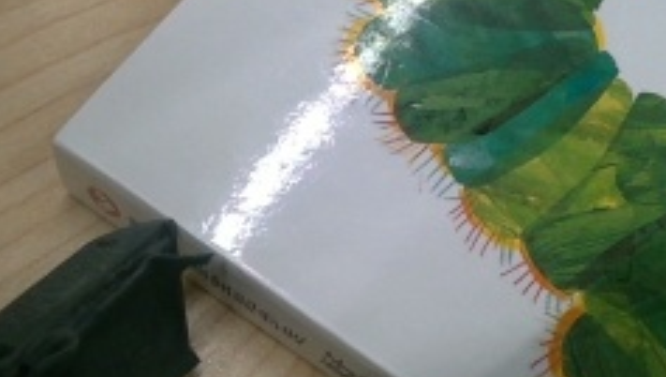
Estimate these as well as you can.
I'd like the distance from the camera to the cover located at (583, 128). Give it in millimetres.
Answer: Close to 98 mm.
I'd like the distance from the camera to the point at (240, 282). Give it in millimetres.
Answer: Close to 97 mm.
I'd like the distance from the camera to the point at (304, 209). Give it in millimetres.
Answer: Close to 90 mm.
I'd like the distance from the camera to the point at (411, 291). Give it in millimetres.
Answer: Close to 90 mm.
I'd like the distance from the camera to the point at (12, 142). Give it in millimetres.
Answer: Close to 117 mm.
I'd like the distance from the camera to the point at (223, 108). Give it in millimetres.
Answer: Close to 96 mm.
